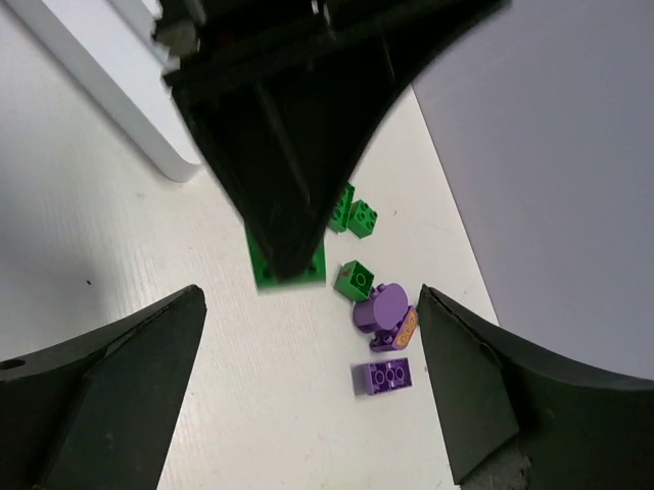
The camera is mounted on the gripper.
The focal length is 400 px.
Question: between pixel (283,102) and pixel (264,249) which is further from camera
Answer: Pixel (264,249)

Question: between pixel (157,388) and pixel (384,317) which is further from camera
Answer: Pixel (384,317)

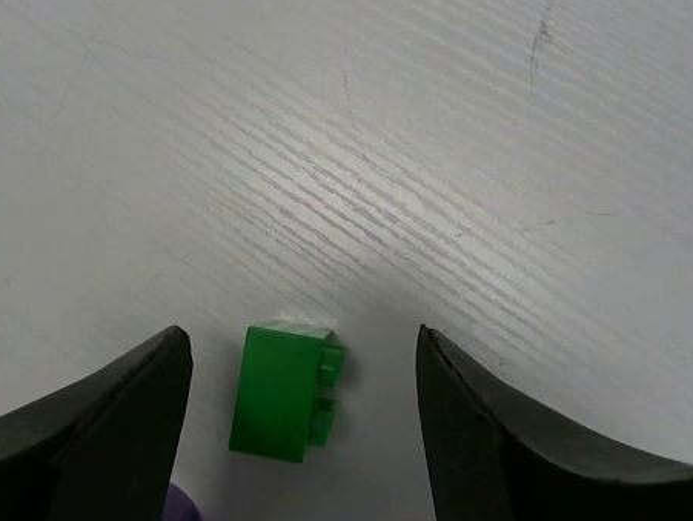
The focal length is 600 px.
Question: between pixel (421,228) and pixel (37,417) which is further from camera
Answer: Pixel (421,228)

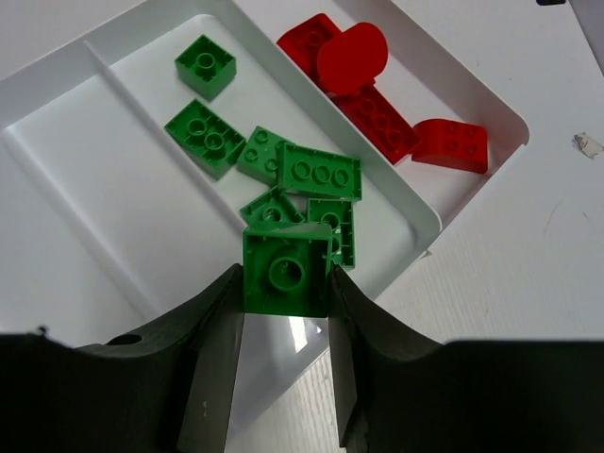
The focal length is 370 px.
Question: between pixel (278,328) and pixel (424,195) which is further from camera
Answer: Pixel (424,195)

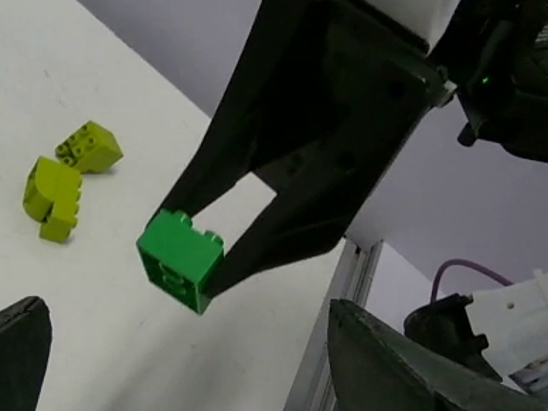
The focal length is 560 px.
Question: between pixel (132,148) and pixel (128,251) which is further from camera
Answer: Pixel (132,148)

